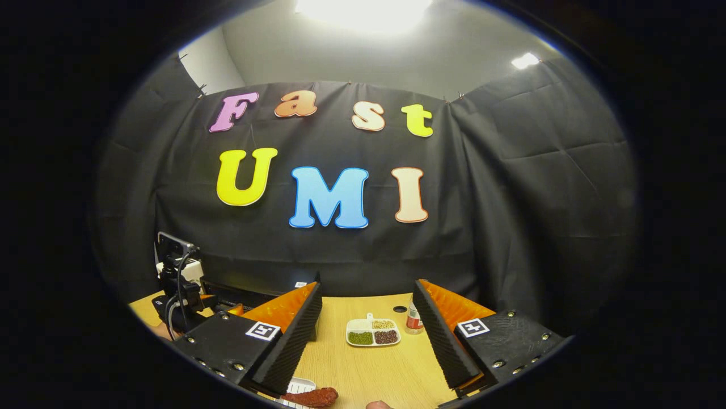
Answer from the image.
> What distance separates pixel <248, 92> from the camera?
A. 35.5 cm B. 75.3 cm
B
> What distance separates pixel <342, 104> from the camera?
A. 273.7 cm B. 127.0 cm C. 186.4 cm D. 86.5 cm
D
> What distance separates pixel <208, 198> from the camera?
A. 96.0 cm B. 66.0 cm
B
> What distance separates pixel <252, 87> from the camera?
A. 167.0 cm B. 76.2 cm
B
> What distance separates pixel <376, 122> from the camera?
A. 53.7 cm B. 145.2 cm C. 32.6 cm D. 88.3 cm
D
> What distance separates pixel <347, 118> from the camera?
A. 122.6 cm B. 85.2 cm C. 176.6 cm
B
